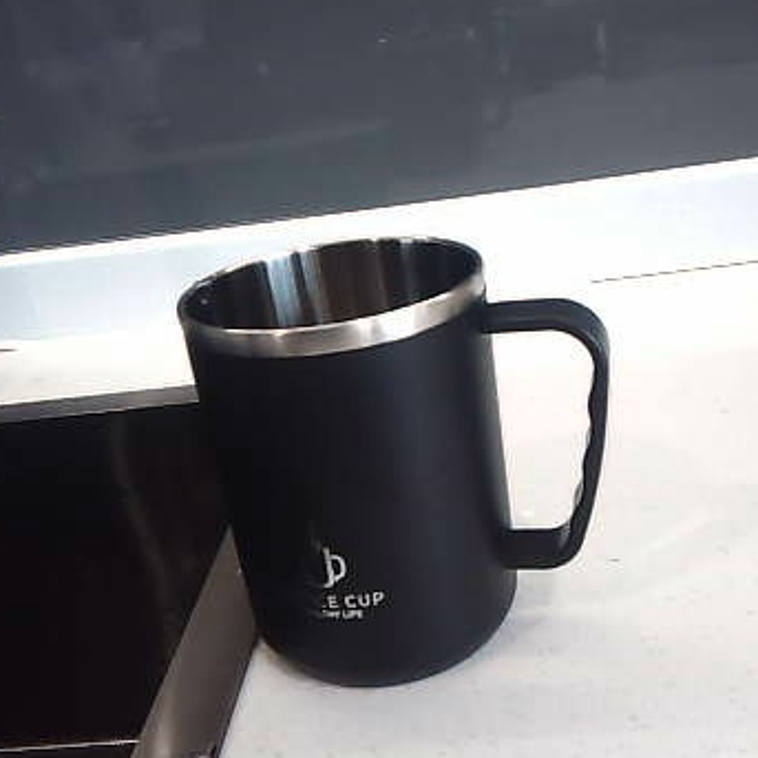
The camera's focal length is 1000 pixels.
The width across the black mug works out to 108 mm.
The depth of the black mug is 252 mm.
